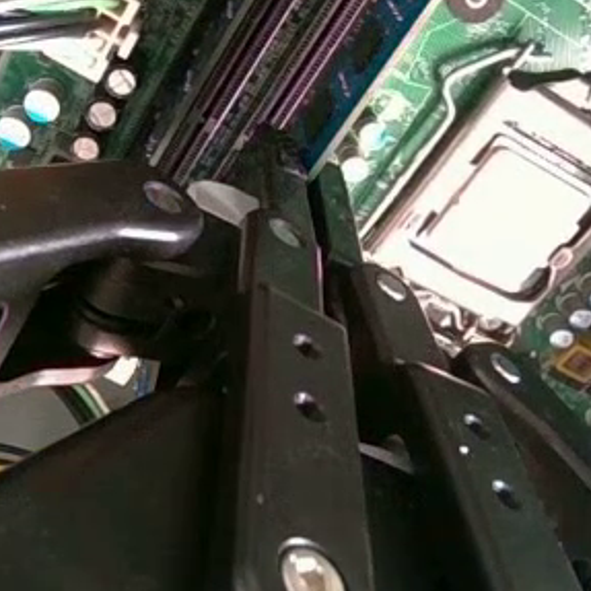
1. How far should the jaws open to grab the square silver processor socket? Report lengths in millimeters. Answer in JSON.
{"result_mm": 55}
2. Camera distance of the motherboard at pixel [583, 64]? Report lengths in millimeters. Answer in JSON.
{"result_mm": 178}
